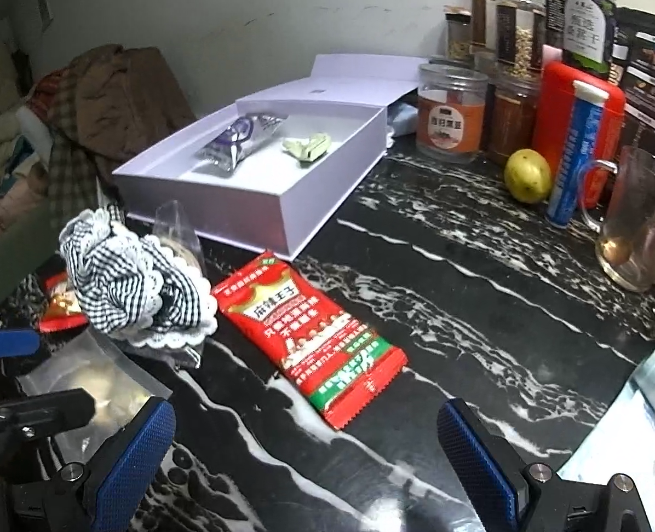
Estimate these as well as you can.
The yellow fruit at 527,175 appears at a camera distance of 280mm.
Going straight from the red canister at 553,116 to the yellow fruit at 527,175 covers 82mm.
The distance between the lens and point 270,300 is 214mm.
Point 102,89 lies at a distance from point 270,300 of about 822mm.
By my estimate, the red canister at 553,116 is 268mm from the camera.
In camera coordinates, point 185,109 has a depth of 846mm.
Comparing point 237,337 with point 102,89, the nearer to the camera is point 237,337.
By my estimate, point 157,76 is 757mm from the camera.
